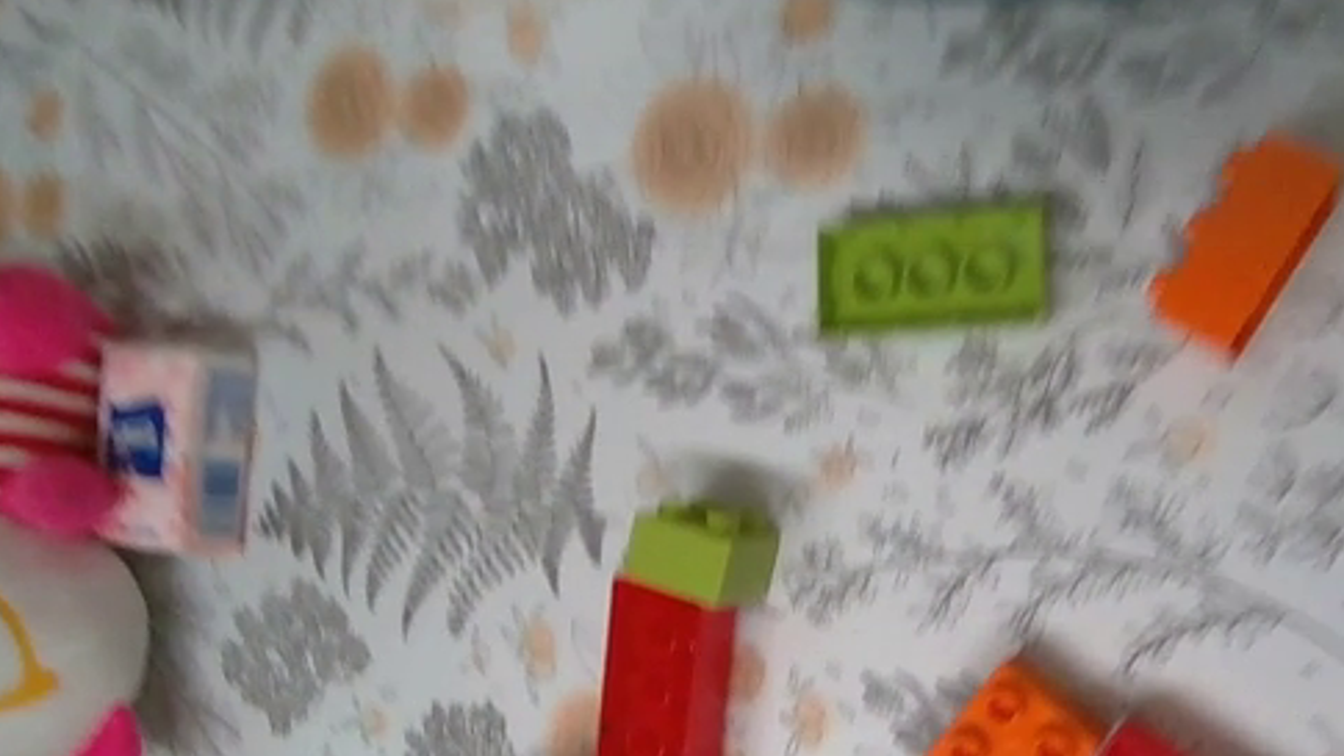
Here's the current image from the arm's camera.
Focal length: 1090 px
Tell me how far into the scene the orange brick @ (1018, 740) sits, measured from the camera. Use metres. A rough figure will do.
0.28 m

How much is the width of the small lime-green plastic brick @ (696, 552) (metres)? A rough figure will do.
0.03 m

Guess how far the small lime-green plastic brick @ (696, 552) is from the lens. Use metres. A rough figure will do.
0.30 m

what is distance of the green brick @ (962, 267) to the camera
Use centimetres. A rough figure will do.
29 cm

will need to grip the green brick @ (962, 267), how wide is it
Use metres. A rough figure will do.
0.03 m

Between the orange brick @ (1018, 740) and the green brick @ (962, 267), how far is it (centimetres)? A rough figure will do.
12 cm

